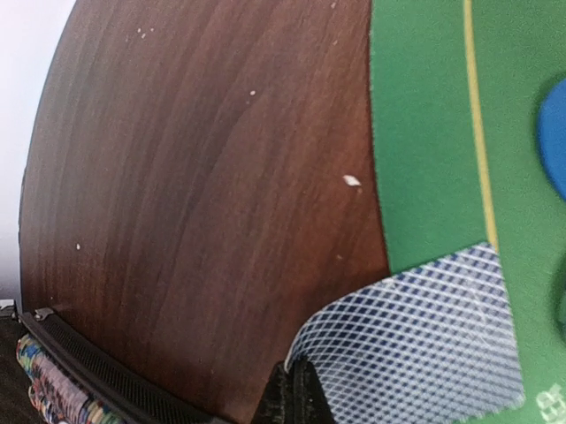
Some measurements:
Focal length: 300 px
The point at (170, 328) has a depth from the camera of 0.136 m.
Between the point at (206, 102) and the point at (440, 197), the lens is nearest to the point at (440, 197).
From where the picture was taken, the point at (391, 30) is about 0.088 m away.
